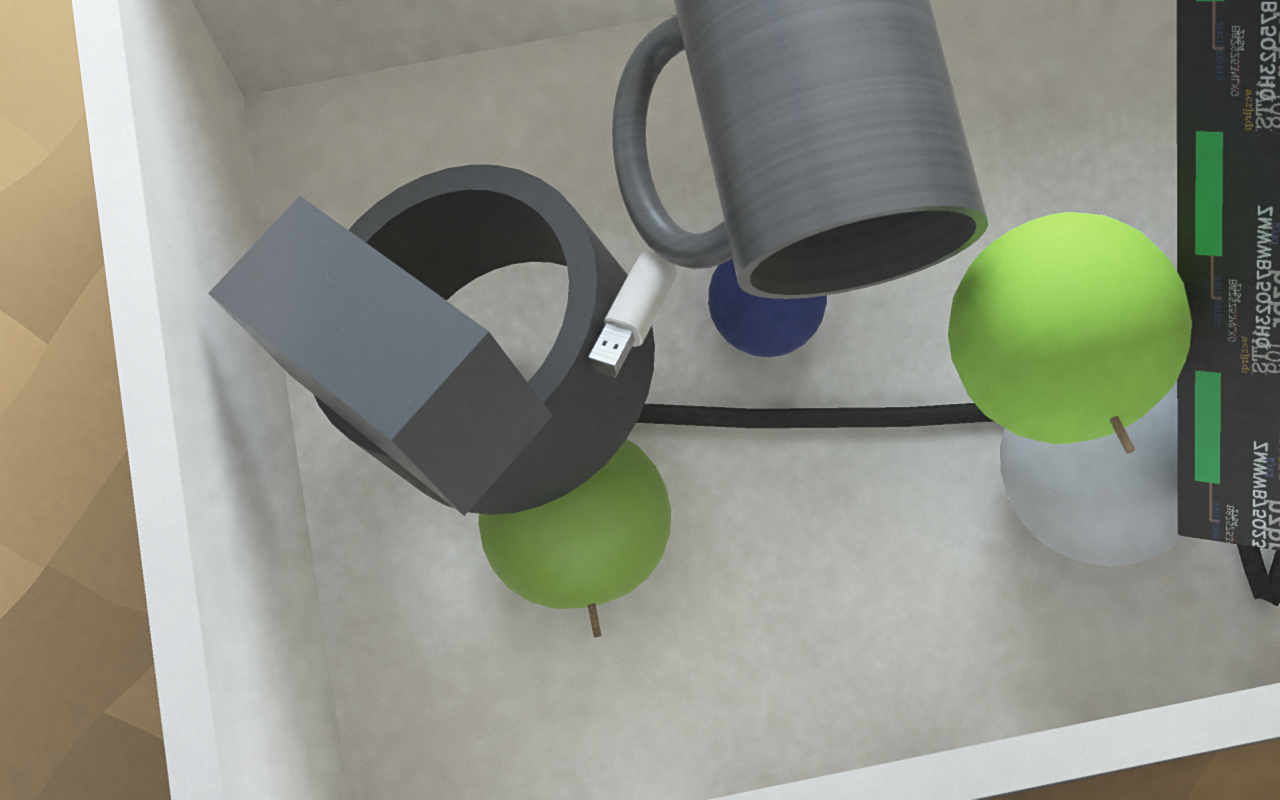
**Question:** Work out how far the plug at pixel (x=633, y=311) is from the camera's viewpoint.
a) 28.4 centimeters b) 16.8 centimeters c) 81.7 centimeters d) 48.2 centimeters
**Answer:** d)

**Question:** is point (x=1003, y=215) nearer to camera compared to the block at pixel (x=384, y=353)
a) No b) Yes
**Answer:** a)

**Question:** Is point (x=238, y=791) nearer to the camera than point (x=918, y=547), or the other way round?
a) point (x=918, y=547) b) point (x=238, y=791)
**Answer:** b)

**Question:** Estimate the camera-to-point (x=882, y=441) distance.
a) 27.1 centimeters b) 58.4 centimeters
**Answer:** b)

